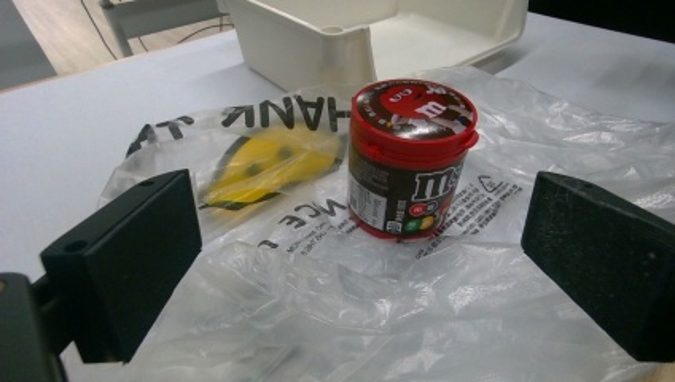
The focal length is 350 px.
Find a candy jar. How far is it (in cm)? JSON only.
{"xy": [411, 156], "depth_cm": 16.4}
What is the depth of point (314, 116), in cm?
25.0
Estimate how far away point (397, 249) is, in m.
0.200
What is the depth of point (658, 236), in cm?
6.4
